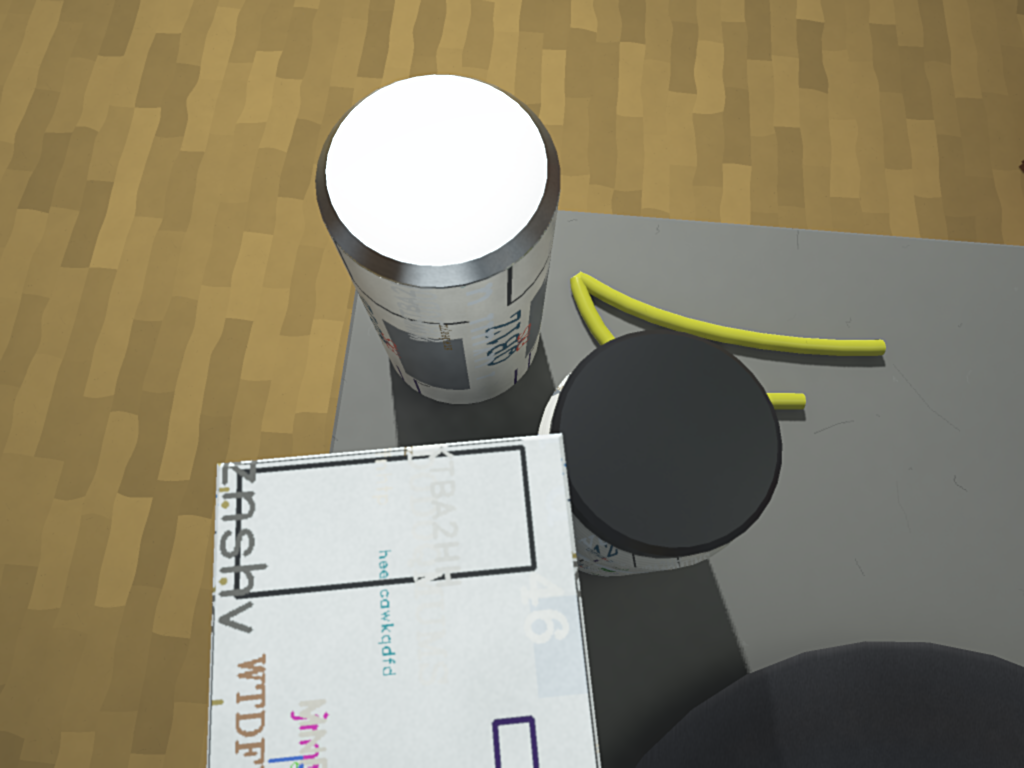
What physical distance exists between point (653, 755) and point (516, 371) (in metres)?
0.145

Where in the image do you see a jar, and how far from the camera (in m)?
[663,451], 0.168 m

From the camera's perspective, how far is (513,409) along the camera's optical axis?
286mm

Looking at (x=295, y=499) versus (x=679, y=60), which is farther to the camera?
(x=679, y=60)

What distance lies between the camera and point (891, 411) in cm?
28.8

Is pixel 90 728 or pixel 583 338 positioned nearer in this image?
pixel 583 338

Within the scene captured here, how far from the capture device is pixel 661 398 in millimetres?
172

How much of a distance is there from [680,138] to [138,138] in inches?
39.60

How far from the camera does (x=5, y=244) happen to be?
1184 mm

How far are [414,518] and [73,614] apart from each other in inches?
45.04

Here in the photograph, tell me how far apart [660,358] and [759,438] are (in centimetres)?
3.2

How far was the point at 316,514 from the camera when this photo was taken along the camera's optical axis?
0.113m

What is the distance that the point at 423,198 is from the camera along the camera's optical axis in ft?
0.576

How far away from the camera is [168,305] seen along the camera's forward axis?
115.5cm

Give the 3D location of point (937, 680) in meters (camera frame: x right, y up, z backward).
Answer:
(0.152, -0.106, -0.242)

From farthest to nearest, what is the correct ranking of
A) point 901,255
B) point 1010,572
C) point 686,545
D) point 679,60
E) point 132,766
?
1. point 679,60
2. point 132,766
3. point 901,255
4. point 1010,572
5. point 686,545

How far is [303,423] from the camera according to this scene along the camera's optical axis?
1098 millimetres

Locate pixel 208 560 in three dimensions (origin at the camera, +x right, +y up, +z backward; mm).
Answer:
(-463, -269, -1033)
